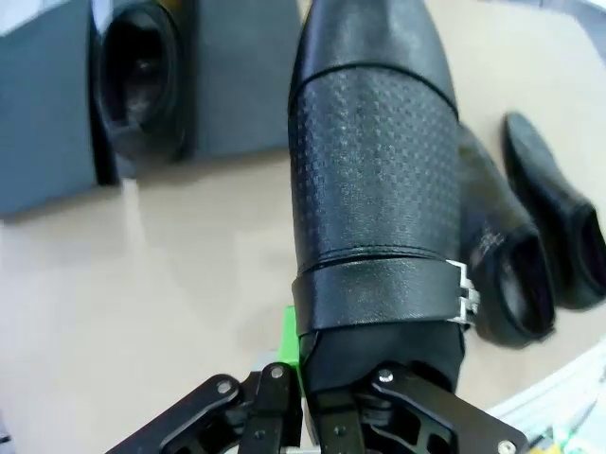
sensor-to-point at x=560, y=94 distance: 42.6 cm
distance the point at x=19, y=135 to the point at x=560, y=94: 77.7 cm
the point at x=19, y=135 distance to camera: 28.8 cm
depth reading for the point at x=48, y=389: 32.1 cm
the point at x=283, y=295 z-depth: 35.9 cm
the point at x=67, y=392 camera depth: 32.3 cm
